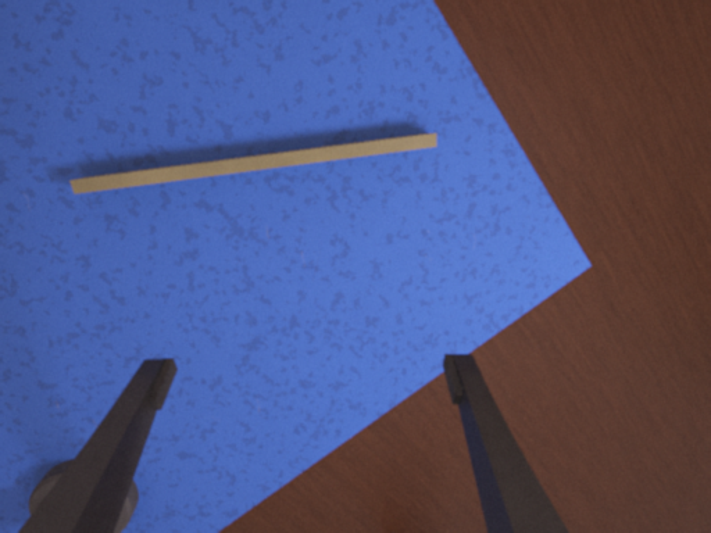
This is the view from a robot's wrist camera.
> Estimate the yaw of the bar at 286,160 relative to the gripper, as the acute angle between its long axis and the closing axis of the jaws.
7 deg
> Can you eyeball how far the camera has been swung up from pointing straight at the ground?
20 deg
